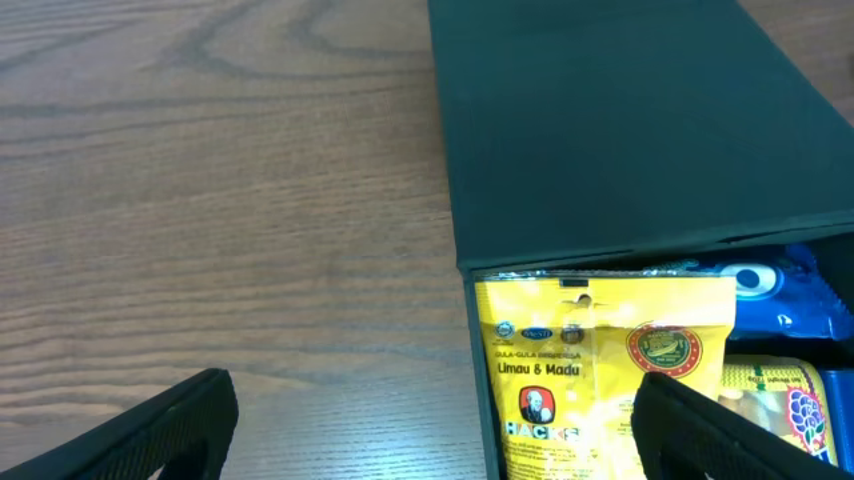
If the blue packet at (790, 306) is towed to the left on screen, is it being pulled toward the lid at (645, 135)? Yes
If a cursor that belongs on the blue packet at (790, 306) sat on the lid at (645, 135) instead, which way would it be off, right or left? Left
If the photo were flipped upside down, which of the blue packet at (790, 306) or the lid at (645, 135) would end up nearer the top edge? The blue packet
